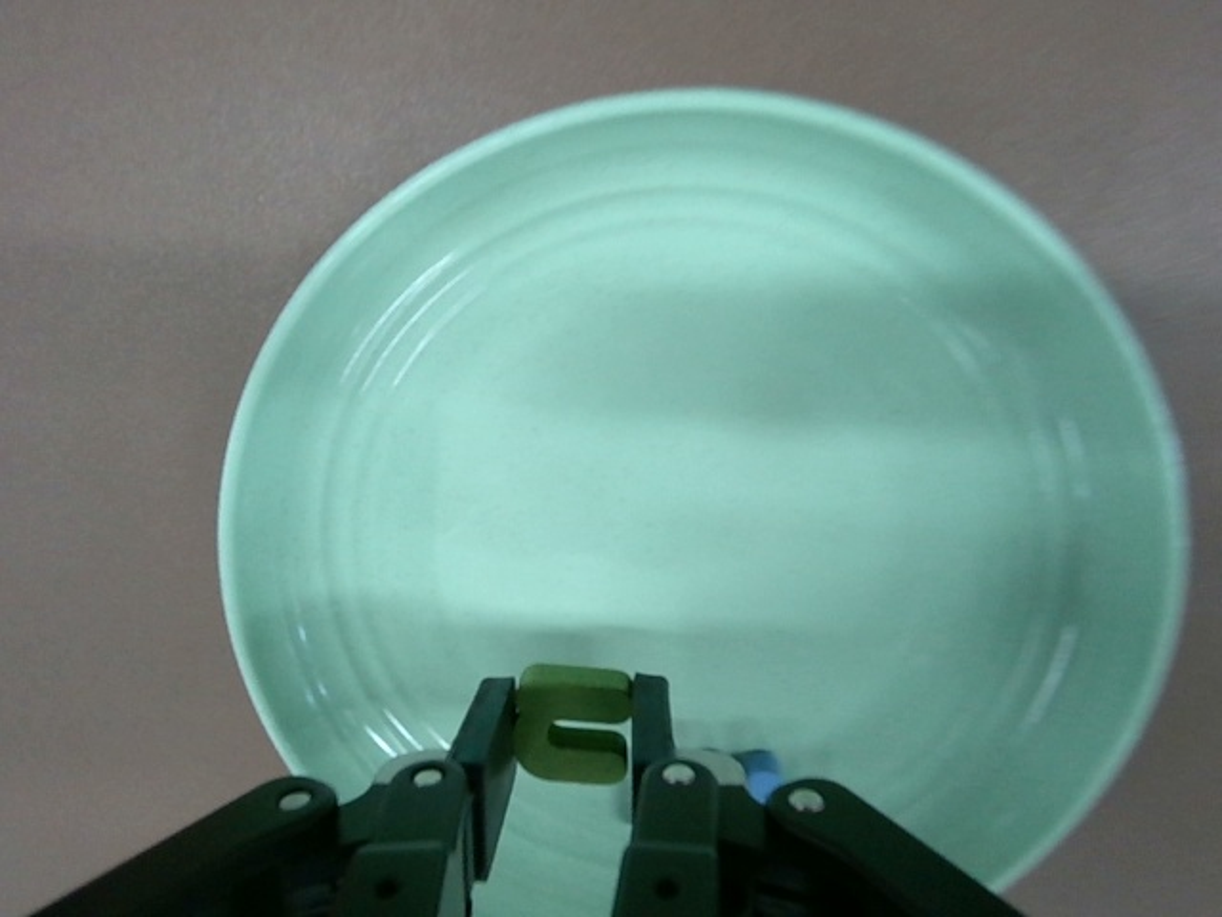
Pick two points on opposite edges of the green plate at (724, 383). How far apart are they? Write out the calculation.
Actual span ≈ 18.9 cm
Edges: (240, 400), (1185, 536)
Span in the image = √((1185 - 240)² + (536 - 400)²) = 955 px
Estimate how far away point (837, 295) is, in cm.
15.8
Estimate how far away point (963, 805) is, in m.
0.176
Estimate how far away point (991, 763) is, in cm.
17.4
